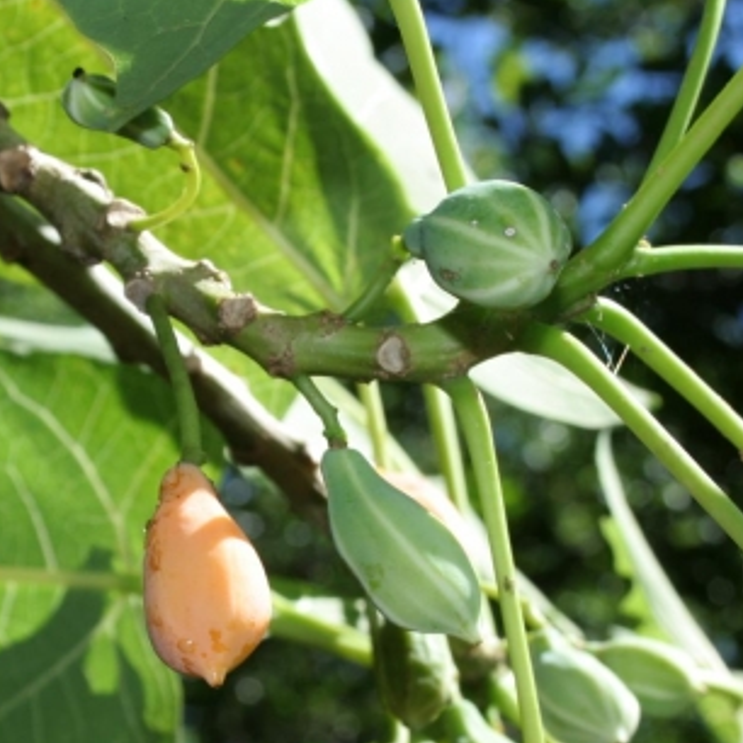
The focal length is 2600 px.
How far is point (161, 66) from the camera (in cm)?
43.8
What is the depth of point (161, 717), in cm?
64.7
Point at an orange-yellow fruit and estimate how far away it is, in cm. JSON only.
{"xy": [202, 581], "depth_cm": 44.9}
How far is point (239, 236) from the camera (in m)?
0.615
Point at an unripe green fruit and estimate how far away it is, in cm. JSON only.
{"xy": [399, 549], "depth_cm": 45.9}
